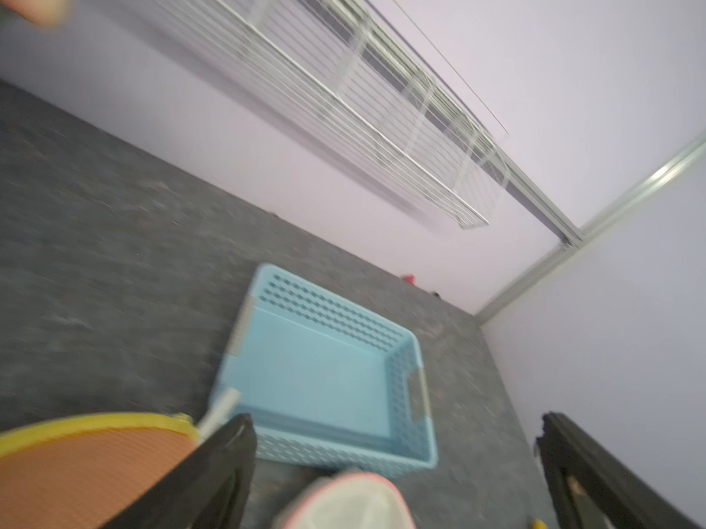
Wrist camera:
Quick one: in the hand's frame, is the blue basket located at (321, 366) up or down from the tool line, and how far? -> down by 26.7 centimeters
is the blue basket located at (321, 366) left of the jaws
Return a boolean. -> true
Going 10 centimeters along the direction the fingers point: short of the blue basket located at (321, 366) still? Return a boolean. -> true
